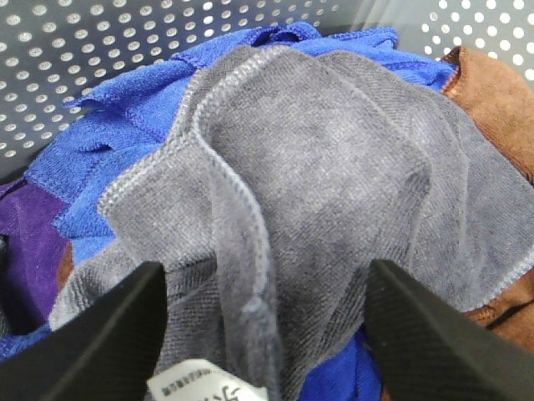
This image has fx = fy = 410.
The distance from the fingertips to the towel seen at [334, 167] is 5.2 centimetres.
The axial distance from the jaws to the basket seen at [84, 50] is 10.1 centimetres.
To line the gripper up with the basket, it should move 8.2 centimetres left and 6.1 centimetres up.
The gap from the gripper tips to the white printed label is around 3.0 centimetres.
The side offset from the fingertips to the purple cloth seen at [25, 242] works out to 12.7 centimetres left.
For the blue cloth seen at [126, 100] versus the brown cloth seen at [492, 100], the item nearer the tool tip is the blue cloth.
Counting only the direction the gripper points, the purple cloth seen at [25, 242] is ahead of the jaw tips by 9.6 centimetres.
